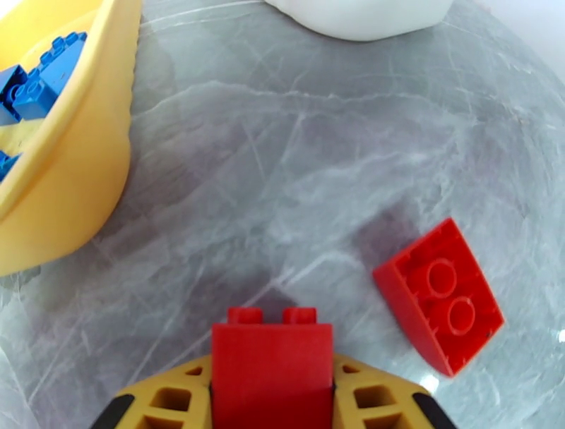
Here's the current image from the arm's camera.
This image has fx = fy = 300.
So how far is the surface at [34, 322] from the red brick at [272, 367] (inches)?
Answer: around 4.7 in
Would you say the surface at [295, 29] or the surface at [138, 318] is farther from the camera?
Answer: the surface at [295, 29]
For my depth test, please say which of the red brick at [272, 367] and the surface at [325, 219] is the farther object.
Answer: the surface at [325, 219]
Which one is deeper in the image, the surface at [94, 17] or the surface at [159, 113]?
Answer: the surface at [94, 17]
